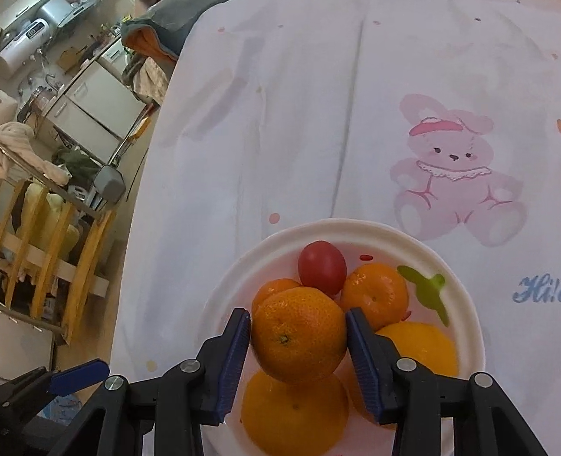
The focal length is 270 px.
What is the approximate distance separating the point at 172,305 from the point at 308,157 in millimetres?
181

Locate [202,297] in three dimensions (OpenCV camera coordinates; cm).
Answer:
(-6.7, 5.8, 21.6)

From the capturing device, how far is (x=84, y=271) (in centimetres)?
107.4

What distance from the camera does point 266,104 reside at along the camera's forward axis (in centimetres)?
29.5

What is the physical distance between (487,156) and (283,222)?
182mm

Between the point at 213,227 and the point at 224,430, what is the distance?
6.91 inches

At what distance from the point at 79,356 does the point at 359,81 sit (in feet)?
5.982

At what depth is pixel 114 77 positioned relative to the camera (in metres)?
1.816

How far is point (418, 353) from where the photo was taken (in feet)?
0.333

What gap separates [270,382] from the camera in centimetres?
12.7

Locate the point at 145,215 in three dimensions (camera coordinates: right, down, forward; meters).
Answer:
(-0.164, -0.018, 0.297)

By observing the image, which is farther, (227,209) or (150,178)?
(150,178)

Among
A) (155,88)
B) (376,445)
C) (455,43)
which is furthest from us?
(155,88)

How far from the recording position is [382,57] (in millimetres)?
248

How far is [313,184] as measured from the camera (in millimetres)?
224

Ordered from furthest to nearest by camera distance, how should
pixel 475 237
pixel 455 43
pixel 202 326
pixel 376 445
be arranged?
pixel 455 43 > pixel 202 326 > pixel 475 237 > pixel 376 445

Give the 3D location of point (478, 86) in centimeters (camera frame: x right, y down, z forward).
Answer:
(19.7, -15.1, 18.9)

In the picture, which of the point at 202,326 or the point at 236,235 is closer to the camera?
the point at 202,326

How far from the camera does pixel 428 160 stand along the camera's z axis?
18.8cm

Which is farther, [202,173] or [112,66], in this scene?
[112,66]

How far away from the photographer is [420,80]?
8.76 inches

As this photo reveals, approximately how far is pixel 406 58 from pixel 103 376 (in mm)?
433

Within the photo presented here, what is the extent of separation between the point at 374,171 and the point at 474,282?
0.115 m
